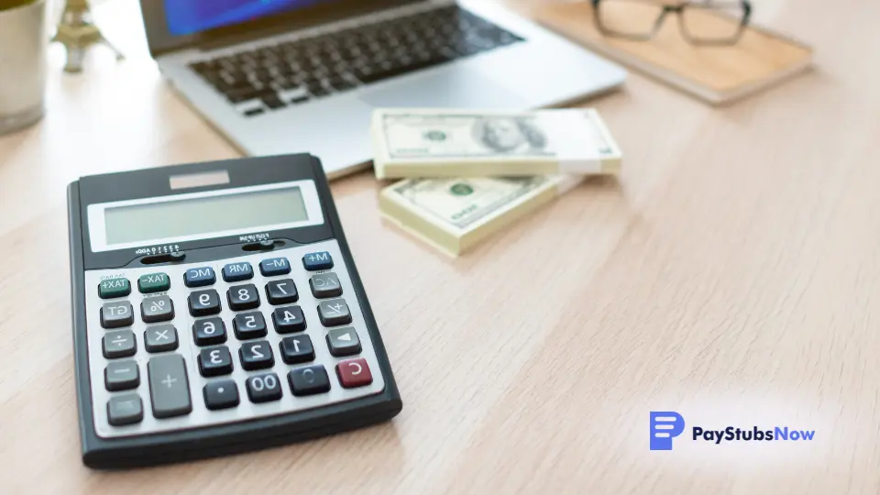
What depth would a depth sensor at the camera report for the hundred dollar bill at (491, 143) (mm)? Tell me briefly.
About 791 mm.
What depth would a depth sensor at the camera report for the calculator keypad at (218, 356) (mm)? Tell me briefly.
About 612 mm.
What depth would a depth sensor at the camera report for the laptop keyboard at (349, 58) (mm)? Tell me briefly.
About 899 mm.
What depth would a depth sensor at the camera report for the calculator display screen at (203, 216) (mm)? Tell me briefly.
About 698 mm.
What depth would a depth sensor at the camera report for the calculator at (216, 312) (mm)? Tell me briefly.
About 639 mm.
